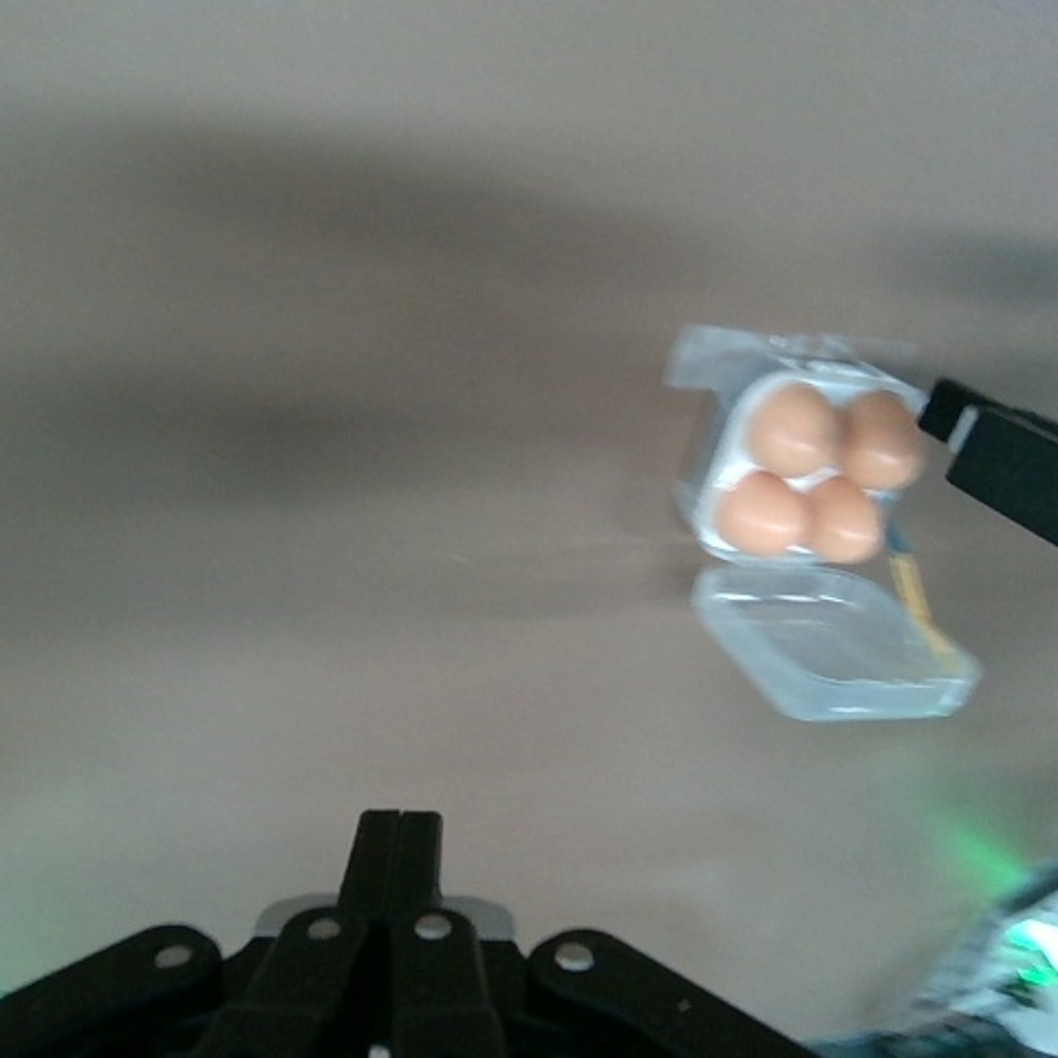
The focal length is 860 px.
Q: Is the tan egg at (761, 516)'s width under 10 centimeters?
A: yes
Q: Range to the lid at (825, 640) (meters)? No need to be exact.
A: approximately 0.42 meters
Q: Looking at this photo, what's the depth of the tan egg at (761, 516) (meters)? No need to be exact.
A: approximately 0.40 meters
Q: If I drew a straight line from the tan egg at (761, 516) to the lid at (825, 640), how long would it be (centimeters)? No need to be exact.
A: approximately 7 centimeters
